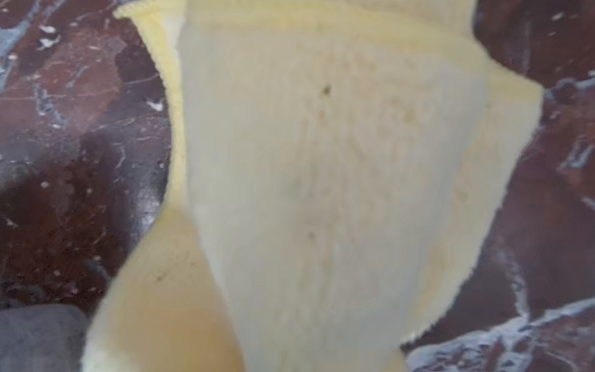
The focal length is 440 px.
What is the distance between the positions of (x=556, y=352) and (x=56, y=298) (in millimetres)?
195

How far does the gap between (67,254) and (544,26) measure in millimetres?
171

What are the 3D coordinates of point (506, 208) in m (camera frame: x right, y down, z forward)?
(0.076, 0.007, 0.161)

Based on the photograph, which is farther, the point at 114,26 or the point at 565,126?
the point at 565,126

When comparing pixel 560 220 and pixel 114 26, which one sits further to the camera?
pixel 560 220

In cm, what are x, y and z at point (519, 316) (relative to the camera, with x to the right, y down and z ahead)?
(8.8, 4.7, 18.2)

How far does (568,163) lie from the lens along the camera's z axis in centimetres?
15.6

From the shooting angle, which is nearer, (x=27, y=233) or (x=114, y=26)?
(x=114, y=26)

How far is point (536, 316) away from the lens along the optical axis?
183 mm

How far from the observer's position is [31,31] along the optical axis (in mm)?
122

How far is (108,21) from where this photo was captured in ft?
0.402

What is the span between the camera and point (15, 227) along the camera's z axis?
5.78 inches

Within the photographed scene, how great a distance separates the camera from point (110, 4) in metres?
0.121

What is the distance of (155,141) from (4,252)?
6.2 cm

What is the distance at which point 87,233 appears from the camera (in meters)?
0.150

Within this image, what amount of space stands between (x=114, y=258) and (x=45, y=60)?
0.212 feet

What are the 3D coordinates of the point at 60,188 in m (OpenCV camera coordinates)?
(-0.076, 0.000, 0.143)

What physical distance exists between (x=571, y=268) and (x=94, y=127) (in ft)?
0.587

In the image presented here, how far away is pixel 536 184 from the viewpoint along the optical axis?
0.158 meters

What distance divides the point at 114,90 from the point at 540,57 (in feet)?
0.445

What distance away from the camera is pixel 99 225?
0.489 feet
